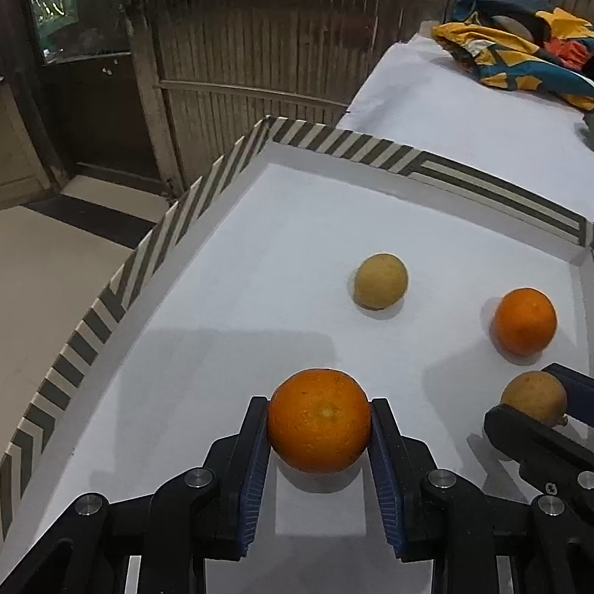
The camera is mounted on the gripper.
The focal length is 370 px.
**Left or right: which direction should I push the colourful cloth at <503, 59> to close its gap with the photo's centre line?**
Left.

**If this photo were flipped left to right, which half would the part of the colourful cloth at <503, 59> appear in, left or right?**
Left.

